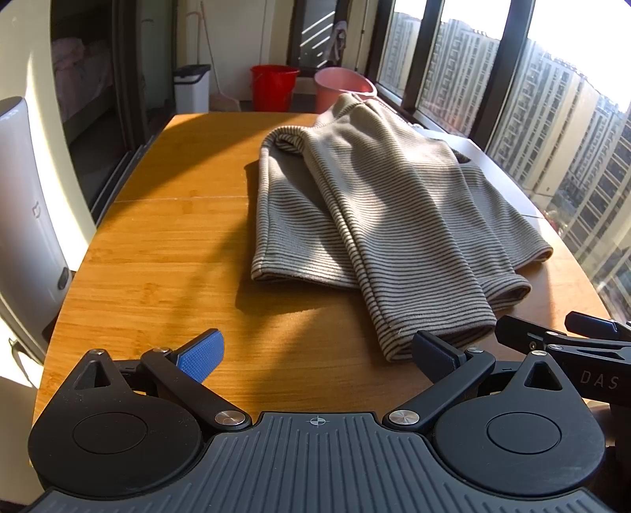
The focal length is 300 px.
In this image, the depth of the red bucket near (273, 87) is roughly 168.0cm.
Comparing how far point (204, 191) and the white bin near (192, 88) are from the camera, the nearer is point (204, 191).
The distance from the camera to the wooden table near (158, 244) is 22.5cm.
